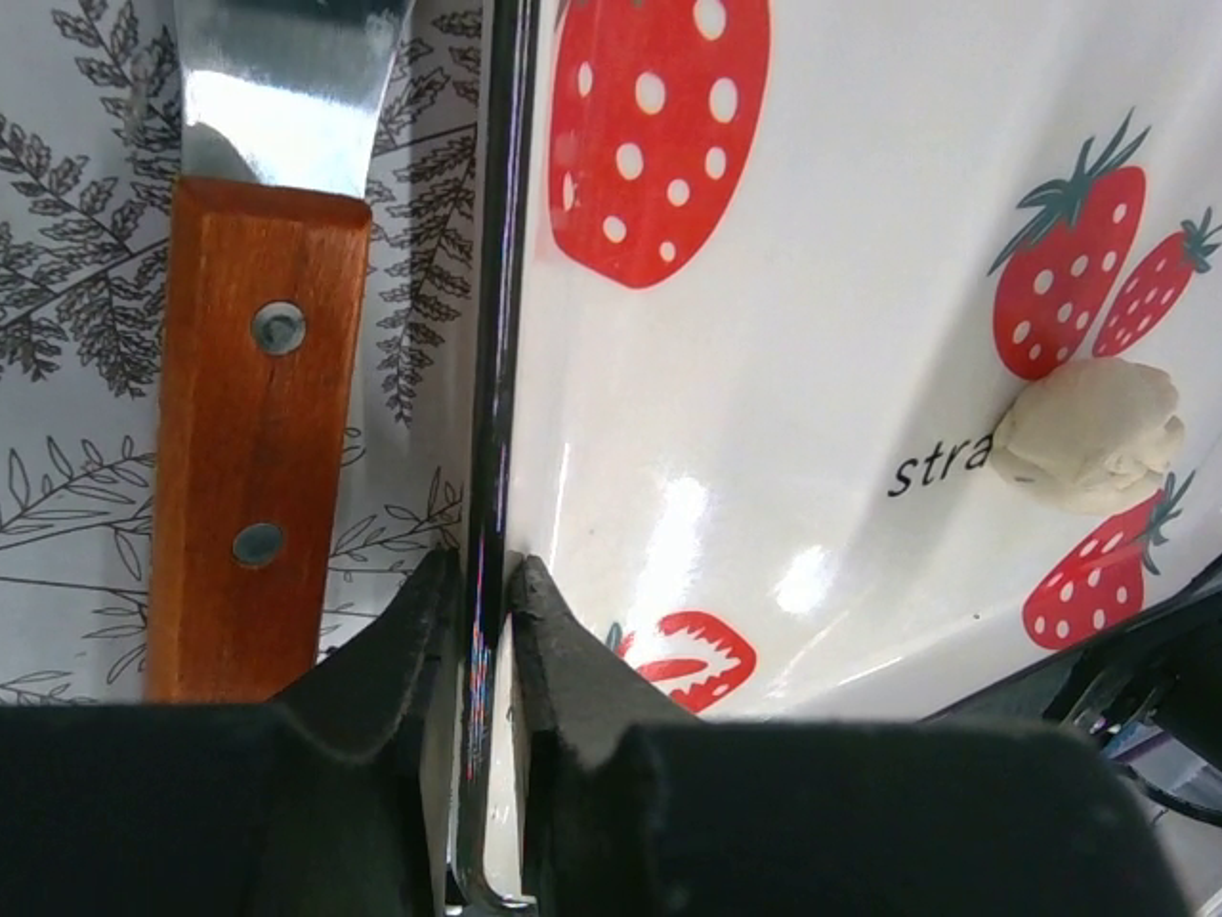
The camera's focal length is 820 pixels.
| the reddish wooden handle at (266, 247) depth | 93 millimetres |
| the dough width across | 42 millimetres |
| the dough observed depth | 205 millimetres |
